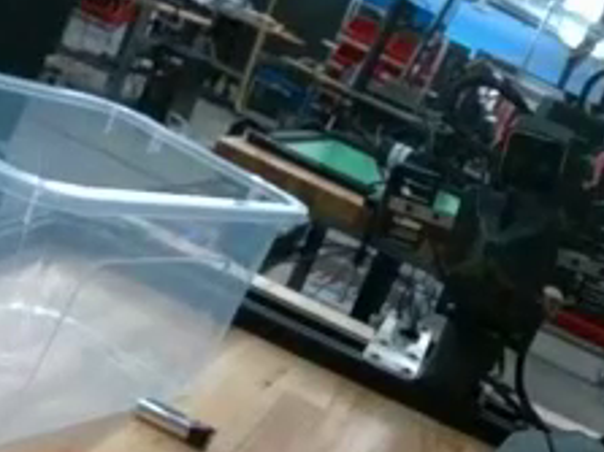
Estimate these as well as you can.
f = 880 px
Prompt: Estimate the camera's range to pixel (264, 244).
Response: 58.0 centimeters.

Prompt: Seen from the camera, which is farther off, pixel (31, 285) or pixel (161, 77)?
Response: Pixel (161, 77).

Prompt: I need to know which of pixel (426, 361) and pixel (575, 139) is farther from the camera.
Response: Pixel (426, 361).

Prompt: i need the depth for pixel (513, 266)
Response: 58.2 centimeters.

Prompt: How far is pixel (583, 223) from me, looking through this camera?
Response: 60.3 centimeters.

